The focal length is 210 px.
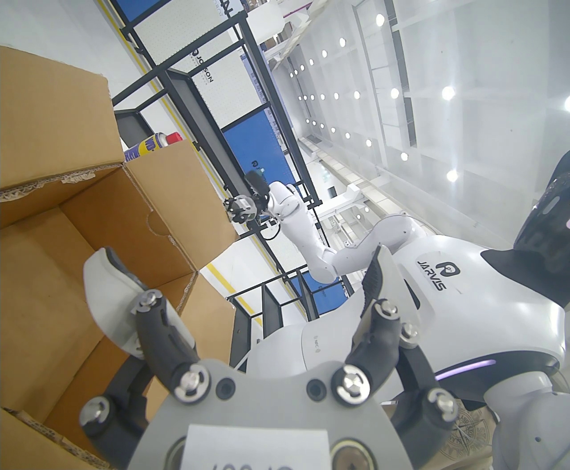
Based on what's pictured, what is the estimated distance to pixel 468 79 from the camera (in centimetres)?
355.1

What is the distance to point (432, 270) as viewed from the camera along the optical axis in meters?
0.361

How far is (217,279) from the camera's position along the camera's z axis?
202.8 cm

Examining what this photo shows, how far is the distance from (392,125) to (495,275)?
647.0cm

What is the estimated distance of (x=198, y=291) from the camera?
0.384 metres

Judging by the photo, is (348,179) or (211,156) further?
(348,179)

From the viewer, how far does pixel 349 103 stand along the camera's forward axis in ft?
20.678

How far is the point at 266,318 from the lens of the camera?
1.556 metres

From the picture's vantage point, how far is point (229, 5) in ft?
7.038

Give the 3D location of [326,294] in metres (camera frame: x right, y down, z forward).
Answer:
(0.813, 0.846, 3.200)

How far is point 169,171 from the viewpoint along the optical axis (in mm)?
380

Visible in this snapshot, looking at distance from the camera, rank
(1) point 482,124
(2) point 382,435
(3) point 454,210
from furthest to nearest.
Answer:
1. (3) point 454,210
2. (1) point 482,124
3. (2) point 382,435

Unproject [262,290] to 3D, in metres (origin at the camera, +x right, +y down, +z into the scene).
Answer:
(-0.083, 0.433, 1.769)

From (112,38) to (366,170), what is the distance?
6.605m

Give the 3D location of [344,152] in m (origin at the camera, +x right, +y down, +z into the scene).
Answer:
(2.448, -2.932, 7.234)

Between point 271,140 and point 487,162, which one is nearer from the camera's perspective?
point 271,140

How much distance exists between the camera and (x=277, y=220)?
71.3 cm

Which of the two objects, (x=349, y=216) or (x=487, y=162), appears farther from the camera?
(x=349, y=216)

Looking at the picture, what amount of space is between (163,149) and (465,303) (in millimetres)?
552

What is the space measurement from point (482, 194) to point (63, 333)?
6.102m

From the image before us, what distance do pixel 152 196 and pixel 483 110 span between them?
224.30 inches

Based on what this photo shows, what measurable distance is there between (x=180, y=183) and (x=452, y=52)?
5.700 metres

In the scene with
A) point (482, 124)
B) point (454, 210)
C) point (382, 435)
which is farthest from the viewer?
point (454, 210)
